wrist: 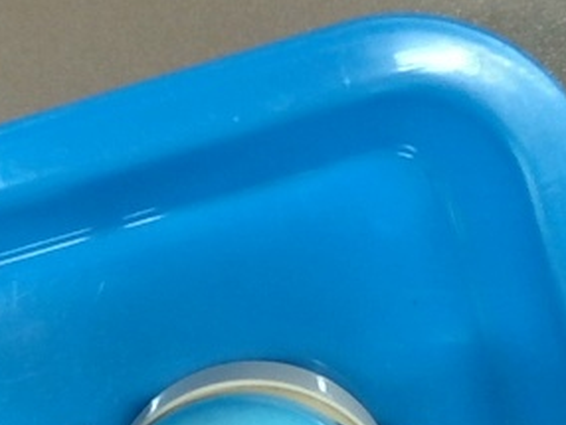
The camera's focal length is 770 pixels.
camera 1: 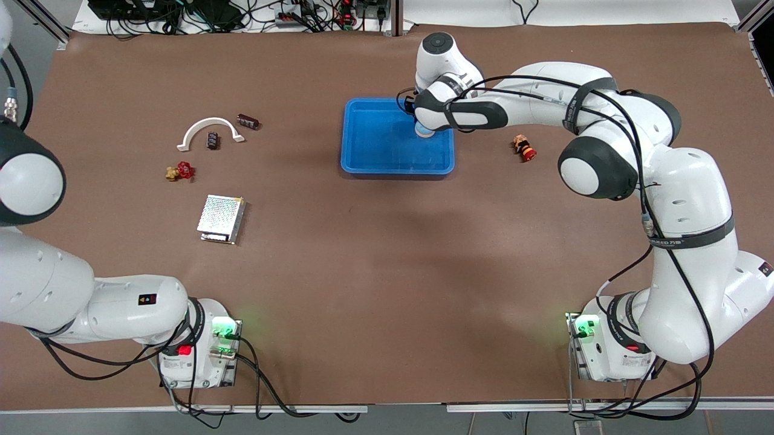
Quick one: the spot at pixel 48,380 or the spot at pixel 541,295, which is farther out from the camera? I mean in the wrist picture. The spot at pixel 48,380.
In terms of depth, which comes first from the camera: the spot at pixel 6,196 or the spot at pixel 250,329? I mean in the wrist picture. The spot at pixel 6,196.
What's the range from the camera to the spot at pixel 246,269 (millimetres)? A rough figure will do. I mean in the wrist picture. 167mm.
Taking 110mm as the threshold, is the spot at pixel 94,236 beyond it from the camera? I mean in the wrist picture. Yep.
